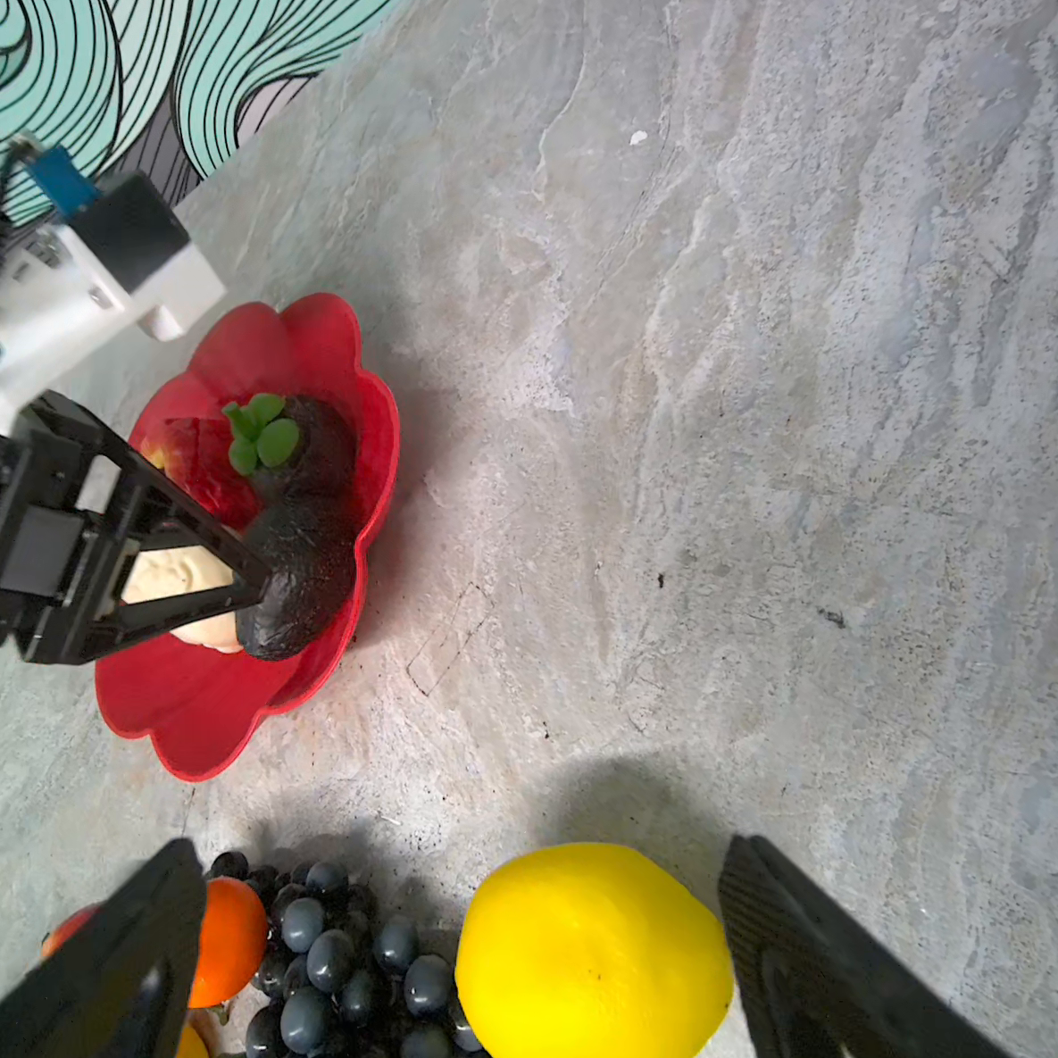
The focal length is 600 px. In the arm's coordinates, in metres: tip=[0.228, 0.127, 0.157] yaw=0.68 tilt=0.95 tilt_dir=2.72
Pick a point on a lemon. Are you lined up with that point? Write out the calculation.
Lemon: at (593, 971)
Where the gripper would land if lowered vertically: (681, 807)
Error right in the image: about -0.015 m
Error up in the image: about -0.036 m
Image right, in the arm's axes = (cos(yaw), sin(yaw)) = (cos(0.68), sin(0.68)) = (0.778, 0.629)
Image up, in the arm's axes = (-sin(yaw), cos(yaw)) = (-0.629, 0.778)
Move = error right * image right + error up * image up = -0.015 * (0.778, 0.629) + (-0.036) * (-0.629, 0.778) = (0.011, -0.037) m
Goal = tip + move = (0.228, 0.127) + (0.011, -0.037) = (0.239, 0.090) m
Length of the move = sqrt(0.011^2 + (-0.037)^2) = 0.039 m
Lined up (within 0.02 m)? 0.039 >= 0.02, so no
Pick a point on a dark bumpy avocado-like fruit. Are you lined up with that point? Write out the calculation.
Dark bumpy avocado-like fruit: at (302, 532)
Where the gripper would land if lowered vertically: (681, 807)
Error right in the image: about -0.151 m
Error up in the image: about 0.112 m
Image right, in the arm's axes = (cos(yaw), sin(yaw)) = (cos(0.68), sin(0.68)) = (0.778, 0.629)
Image up, in the arm's axes = (-sin(yaw), cos(yaw)) = (-0.629, 0.778)
Move = error right * image right + error up * image up = -0.151 * (0.778, 0.629) + 0.112 * (-0.629, 0.778) = (-0.188, -0.008) m
Goal = tip + move = (0.228, 0.127) + (-0.188, -0.008) = (0.040, 0.119) m
Length of the move = sqrt((-0.188)^2 + (-0.008)^2) = 0.188 m
Lined up (within 0.02 m)? 0.188 >= 0.02, so no
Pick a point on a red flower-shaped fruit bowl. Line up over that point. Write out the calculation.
Red flower-shaped fruit bowl: at (188, 696)
Where the gripper would land if lowered vertically: (681, 807)
Error right in the image: about -0.257 m
Error up in the image: about 0.047 m
Image right, in the arm's axes = (cos(yaw), sin(yaw)) = (cos(0.68), sin(0.68)) = (0.778, 0.629)
Image up, in the arm's axes = (-sin(yaw), cos(yaw)) = (-0.629, 0.778)
Move = error right * image right + error up * image up = -0.257 * (0.778, 0.629) + 0.047 * (-0.629, 0.778) = (-0.230, -0.125) m
Goal = tip + move = (0.228, 0.127) + (-0.230, -0.125) = (-0.002, 0.002) m
Length of the move = sqrt((-0.230)^2 + (-0.125)^2) = 0.262 m
Lined up to begin with (within 0.02 m)? 0.262 >= 0.02, so no
